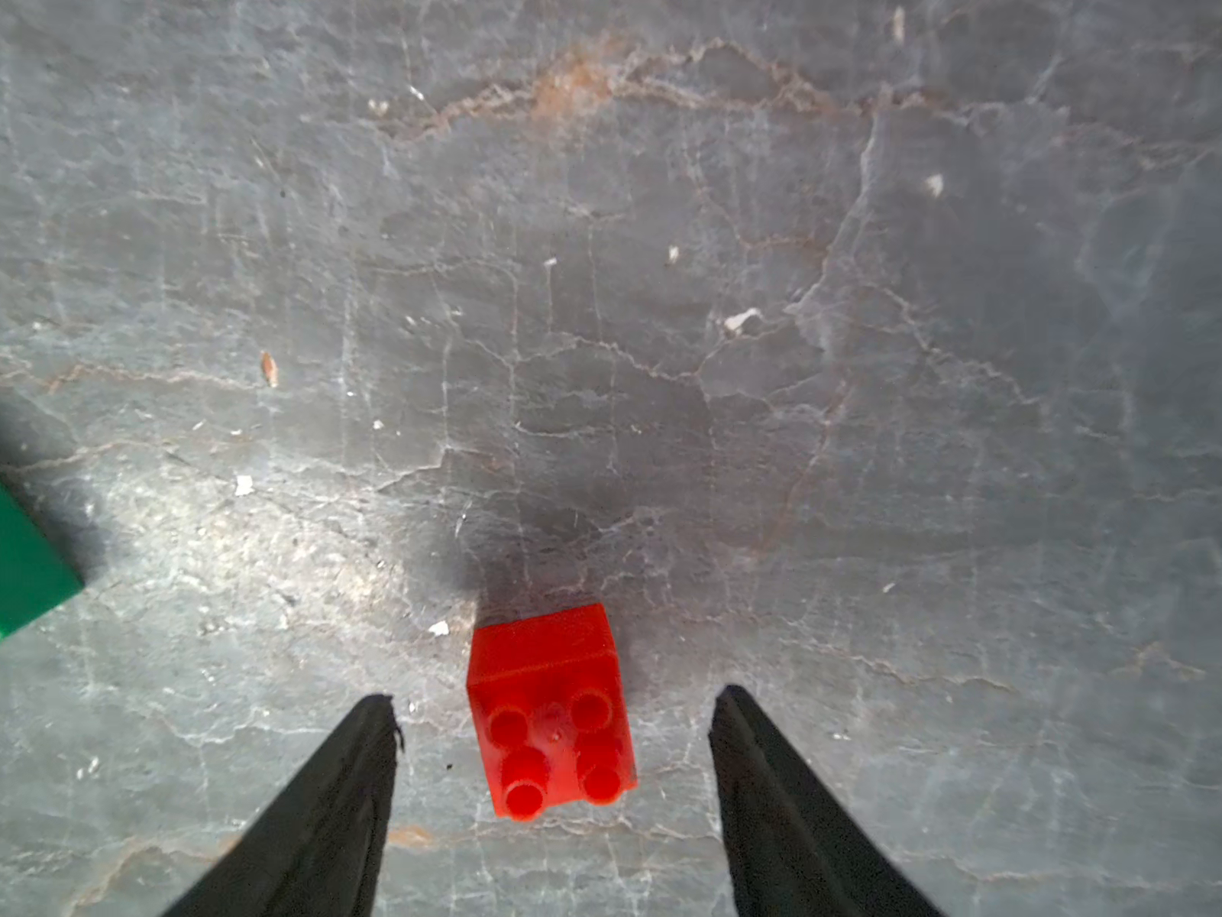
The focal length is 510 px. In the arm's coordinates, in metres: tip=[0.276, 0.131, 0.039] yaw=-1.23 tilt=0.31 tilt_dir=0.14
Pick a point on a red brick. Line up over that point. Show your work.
Red brick: at (544, 675)
Where the gripper would land: (550, 722)
Gap right in the image: about 0.000 m
Gap up in the image: about 0.008 m
Image right, in the arm's axes = (cos(yaw), sin(yaw)) = (cos(-1.23), sin(-1.23)) = (0.334, -0.942)
Image up, in the arm's axes = (-sin(yaw), cos(yaw)) = (0.942, 0.334)
Move = gap right * image right + gap up * image up = 0.000 * (0.334, -0.942) + 0.008 * (0.942, 0.334) = (0.008, 0.003) m
New position = tip + move = (0.276, 0.131) + (0.008, 0.003) = (0.284, 0.134) m
Distance to move = sqrt(0.008^2 + 0.003^2) = 0.009 m
Lined up before moving (within 0.02 m)? 0.009 < 0.02, so yes
